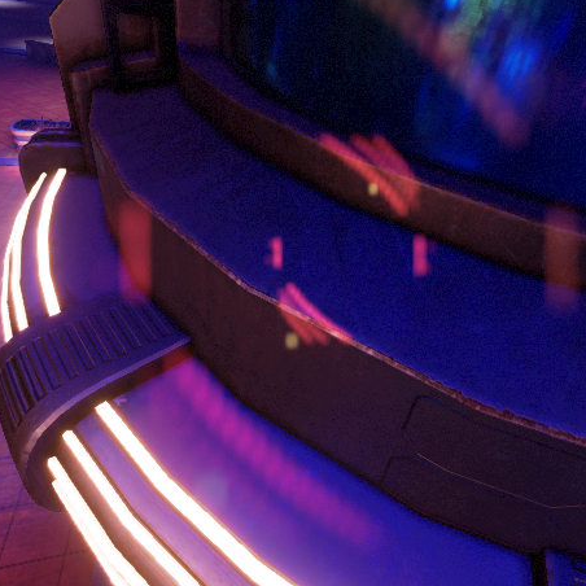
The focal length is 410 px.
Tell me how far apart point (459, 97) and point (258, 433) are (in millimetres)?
1524

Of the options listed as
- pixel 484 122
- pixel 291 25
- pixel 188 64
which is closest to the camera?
pixel 484 122

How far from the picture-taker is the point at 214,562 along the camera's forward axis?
147 centimetres

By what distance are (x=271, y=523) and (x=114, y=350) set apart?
973mm

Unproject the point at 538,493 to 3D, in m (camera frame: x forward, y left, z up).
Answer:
(1.27, -0.76, -0.61)

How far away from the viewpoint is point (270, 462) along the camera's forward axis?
170cm

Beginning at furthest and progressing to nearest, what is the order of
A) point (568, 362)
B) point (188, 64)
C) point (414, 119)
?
point (188, 64), point (414, 119), point (568, 362)

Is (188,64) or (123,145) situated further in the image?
(188,64)

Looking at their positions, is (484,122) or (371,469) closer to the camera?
(484,122)

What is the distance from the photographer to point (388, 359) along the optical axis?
126 centimetres

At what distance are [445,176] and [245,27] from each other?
139 cm

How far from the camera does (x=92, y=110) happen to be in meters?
2.57

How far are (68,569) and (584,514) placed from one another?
20.2 feet

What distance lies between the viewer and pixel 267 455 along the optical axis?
5.66 ft

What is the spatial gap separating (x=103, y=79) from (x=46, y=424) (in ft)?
7.59

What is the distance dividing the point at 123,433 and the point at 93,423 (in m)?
0.15

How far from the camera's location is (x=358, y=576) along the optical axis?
1435 mm

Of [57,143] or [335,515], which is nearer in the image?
[335,515]

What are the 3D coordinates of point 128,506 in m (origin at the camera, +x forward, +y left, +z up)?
(1.60, 0.56, -0.73)

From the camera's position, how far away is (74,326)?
2.03m

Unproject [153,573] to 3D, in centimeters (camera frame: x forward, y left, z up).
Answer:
(151, 44, -90)

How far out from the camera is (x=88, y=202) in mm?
3019

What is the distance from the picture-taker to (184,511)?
1.55 metres
